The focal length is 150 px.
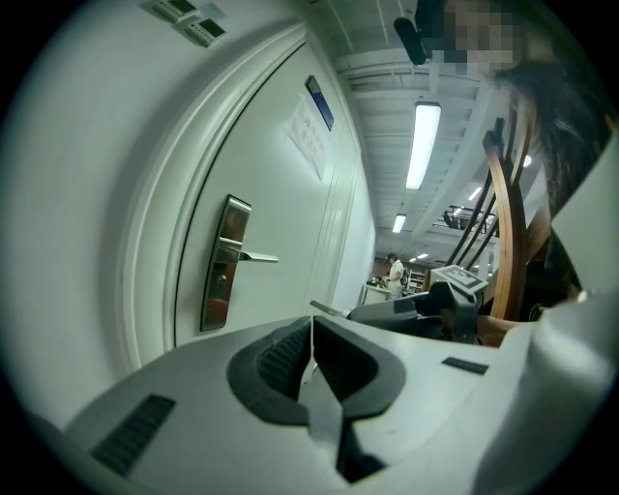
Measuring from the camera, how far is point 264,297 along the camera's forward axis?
0.459m

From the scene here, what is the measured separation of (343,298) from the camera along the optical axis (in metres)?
1.601

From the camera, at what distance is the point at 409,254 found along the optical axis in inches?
155.84

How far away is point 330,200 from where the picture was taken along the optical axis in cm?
79.3

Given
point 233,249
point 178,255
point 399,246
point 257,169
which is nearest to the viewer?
point 178,255

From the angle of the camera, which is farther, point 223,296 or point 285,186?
point 285,186

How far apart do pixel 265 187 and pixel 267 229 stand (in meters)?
0.125

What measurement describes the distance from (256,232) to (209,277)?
173mm

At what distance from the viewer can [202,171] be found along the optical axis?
0.234 m

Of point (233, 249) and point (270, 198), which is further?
point (270, 198)

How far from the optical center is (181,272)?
0.232 metres

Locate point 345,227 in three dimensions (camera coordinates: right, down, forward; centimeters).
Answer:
(26.4, -14.3, 108.1)

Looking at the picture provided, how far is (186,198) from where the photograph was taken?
0.218 m

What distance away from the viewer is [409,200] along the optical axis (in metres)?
2.408

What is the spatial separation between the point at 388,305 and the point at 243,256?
28.2cm

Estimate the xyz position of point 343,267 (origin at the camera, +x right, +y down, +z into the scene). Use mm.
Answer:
(310, 196, 1343)

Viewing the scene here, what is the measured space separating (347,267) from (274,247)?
44.75 inches

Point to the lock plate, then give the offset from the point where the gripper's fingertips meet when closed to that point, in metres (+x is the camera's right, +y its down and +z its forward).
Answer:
(221,276), offset (-0.215, 0.015, 0.193)
